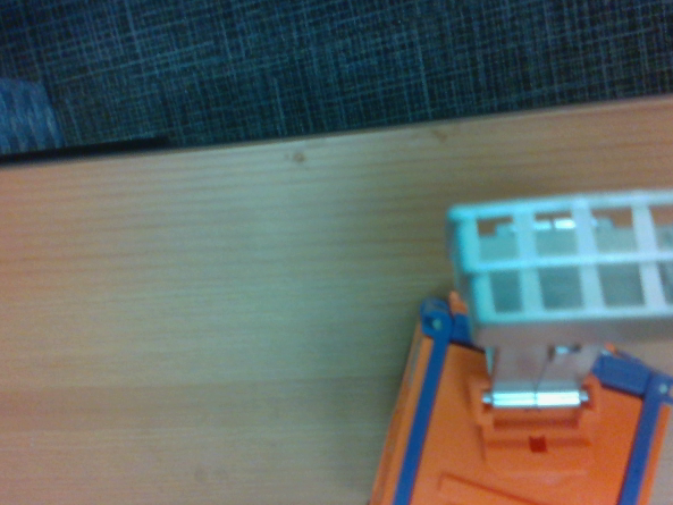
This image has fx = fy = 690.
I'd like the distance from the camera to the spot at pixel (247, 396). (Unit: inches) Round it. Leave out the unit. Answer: 9
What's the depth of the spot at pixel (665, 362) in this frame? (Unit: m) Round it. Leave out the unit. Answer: 0.20
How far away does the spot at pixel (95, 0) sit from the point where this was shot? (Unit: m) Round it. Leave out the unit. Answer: 0.64
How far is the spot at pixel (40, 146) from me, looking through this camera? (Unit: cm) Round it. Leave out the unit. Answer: 64
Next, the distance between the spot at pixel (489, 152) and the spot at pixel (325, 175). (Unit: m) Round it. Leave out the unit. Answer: 0.05
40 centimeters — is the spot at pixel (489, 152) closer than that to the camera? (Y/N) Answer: Y.
